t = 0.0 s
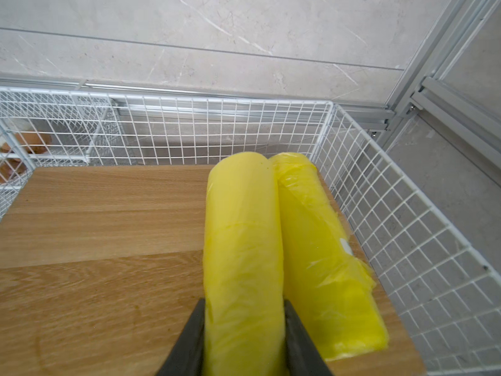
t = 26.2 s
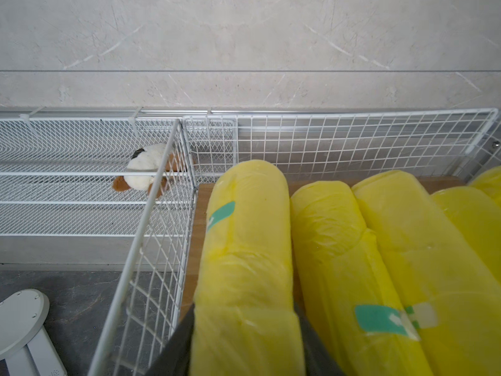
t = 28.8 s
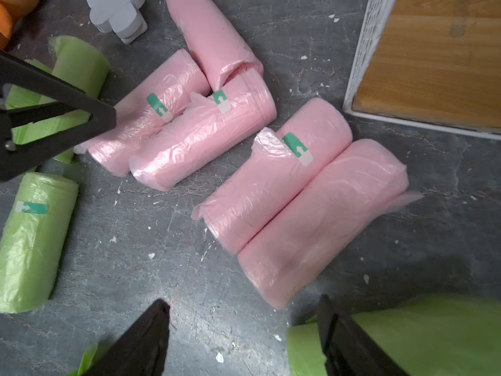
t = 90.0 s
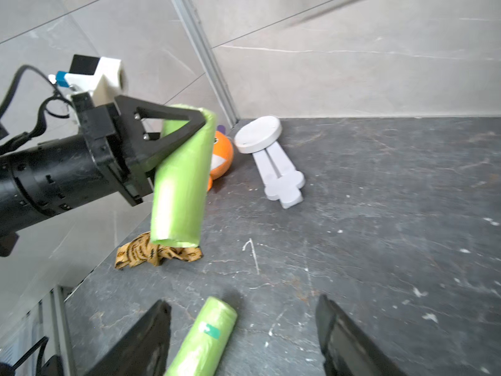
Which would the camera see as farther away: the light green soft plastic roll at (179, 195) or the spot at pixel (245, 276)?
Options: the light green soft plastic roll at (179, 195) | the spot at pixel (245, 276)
the spot at pixel (245, 276)

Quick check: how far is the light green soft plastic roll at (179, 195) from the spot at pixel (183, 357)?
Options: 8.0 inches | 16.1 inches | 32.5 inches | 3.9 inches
8.0 inches

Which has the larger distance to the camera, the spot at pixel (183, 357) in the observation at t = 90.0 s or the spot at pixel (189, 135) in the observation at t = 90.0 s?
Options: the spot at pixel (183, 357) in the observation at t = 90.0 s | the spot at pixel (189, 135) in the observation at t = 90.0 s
the spot at pixel (183, 357) in the observation at t = 90.0 s

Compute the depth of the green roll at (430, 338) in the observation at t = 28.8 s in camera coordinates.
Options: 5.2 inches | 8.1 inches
5.2 inches

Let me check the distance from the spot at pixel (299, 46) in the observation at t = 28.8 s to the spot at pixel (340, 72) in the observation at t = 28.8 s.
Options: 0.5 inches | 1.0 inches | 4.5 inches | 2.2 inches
2.2 inches

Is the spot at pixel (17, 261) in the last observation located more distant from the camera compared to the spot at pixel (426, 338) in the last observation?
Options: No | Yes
Yes

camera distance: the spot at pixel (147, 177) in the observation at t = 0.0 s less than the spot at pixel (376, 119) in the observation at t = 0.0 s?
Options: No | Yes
Yes

